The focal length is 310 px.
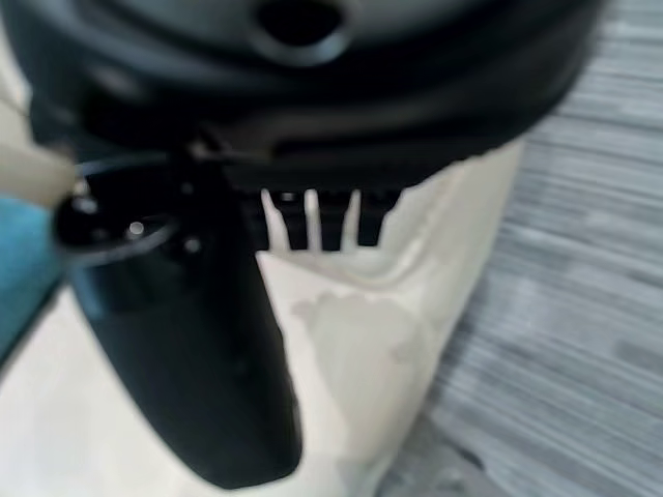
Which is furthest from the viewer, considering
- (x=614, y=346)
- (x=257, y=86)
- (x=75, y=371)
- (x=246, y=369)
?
(x=614, y=346)

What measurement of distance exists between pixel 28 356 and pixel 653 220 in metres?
0.958

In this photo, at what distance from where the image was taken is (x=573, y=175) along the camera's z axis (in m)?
0.596

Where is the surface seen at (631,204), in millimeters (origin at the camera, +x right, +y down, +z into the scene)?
(526, -94, 544)

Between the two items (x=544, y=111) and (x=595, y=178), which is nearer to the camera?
(x=544, y=111)

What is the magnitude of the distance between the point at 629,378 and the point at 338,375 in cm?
49.5

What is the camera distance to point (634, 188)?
550mm

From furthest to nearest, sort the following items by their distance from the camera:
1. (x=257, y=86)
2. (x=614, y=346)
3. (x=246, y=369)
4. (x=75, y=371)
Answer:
(x=614, y=346) > (x=75, y=371) > (x=246, y=369) > (x=257, y=86)

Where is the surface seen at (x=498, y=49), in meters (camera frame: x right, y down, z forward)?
(0.026, -0.033, 0.049)

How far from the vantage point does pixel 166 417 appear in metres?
0.073

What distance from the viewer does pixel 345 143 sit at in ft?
0.204

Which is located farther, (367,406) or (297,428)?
(367,406)

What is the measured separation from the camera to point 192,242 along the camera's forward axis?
6.1 centimetres

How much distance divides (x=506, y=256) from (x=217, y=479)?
0.627m

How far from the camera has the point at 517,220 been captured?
0.607 metres

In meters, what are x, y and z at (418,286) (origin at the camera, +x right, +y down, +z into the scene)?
(0.079, 0.025, 0.281)

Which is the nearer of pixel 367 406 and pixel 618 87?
pixel 367 406

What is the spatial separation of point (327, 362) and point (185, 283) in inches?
7.96

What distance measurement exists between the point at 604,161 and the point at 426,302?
56.5 cm

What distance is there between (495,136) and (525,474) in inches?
23.27

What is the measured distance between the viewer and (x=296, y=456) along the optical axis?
0.090 meters

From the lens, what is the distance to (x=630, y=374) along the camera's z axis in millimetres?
461

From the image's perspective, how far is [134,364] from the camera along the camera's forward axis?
0.067 metres
